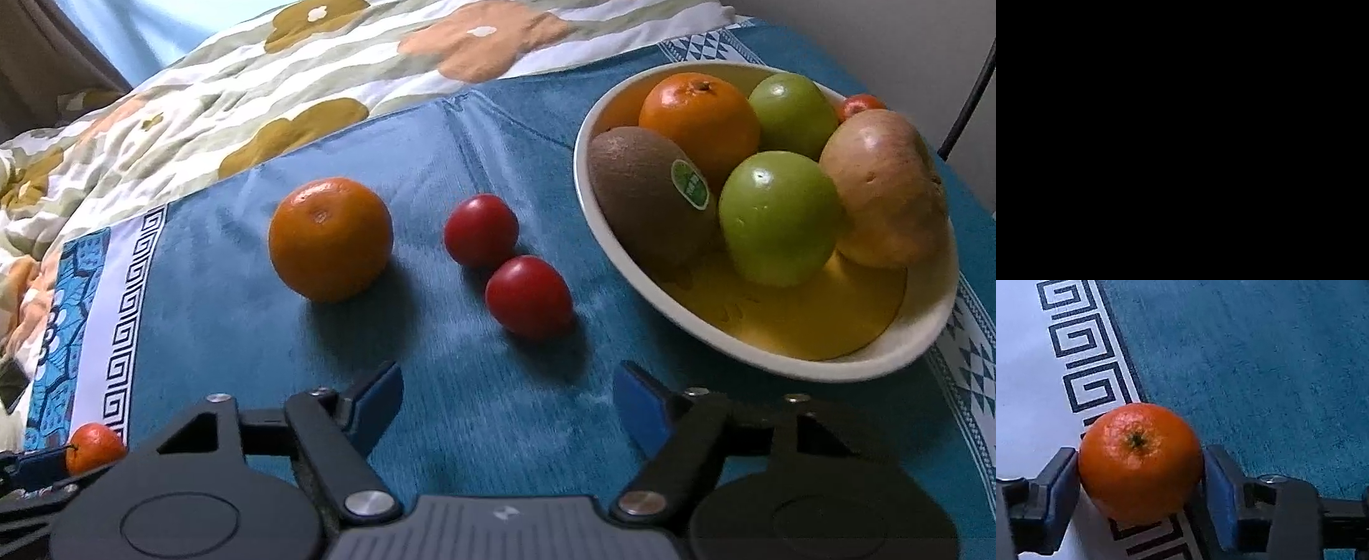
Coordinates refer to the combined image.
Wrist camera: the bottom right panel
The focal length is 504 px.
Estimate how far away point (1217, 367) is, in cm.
19.3
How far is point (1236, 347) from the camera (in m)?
0.198
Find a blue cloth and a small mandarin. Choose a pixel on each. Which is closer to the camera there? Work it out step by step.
Blue cloth: pixel (1252, 297), depth ≈ 21.3 cm
Small mandarin: pixel (1141, 462), depth ≈ 13.4 cm
Depths: 13.4 < 21.3
Answer: small mandarin
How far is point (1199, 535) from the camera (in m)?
0.156
